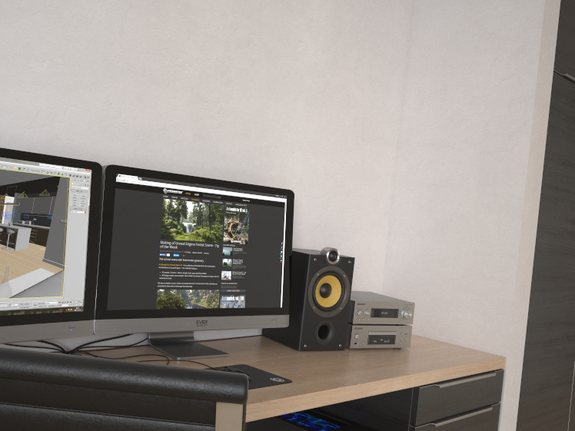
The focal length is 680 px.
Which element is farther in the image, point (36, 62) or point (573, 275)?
point (573, 275)

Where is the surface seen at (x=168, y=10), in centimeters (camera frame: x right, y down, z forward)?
(-37, -63, 206)

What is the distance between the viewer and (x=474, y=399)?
249 cm

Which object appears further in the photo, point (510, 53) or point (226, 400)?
point (510, 53)

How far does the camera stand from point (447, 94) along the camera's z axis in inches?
114

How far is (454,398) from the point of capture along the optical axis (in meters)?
2.38

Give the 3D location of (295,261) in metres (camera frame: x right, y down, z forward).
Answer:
(0.03, 0.16, 2.36)

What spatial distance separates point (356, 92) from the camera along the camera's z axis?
2.79 metres

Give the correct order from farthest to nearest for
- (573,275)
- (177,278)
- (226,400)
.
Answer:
(573,275)
(177,278)
(226,400)

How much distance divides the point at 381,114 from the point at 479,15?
22.4 inches

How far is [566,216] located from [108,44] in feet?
6.86

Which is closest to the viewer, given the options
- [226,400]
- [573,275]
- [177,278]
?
[226,400]

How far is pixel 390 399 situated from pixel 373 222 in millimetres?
910

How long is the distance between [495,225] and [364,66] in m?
0.83

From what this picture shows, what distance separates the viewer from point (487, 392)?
2.57 m

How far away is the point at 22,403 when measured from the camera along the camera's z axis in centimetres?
95

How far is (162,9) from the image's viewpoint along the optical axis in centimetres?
205

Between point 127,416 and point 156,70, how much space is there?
132cm

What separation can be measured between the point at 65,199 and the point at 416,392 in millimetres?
1243

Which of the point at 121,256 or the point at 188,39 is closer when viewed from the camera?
the point at 121,256

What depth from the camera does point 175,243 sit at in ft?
6.55

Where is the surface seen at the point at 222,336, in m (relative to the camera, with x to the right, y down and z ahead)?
(-0.22, 0.41, 2.36)

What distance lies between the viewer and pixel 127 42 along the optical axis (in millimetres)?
1969
